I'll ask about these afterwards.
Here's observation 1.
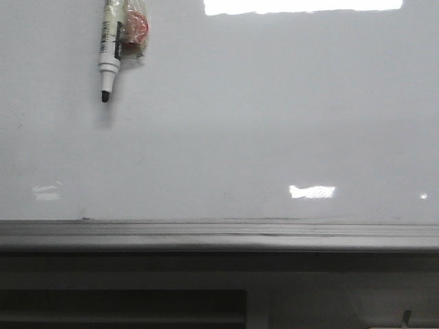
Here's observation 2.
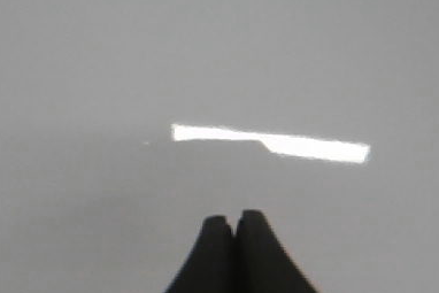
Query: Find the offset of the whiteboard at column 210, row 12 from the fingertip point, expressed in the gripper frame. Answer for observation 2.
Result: It needs 8 millimetres to the left, 34 millimetres up and 88 millimetres forward.
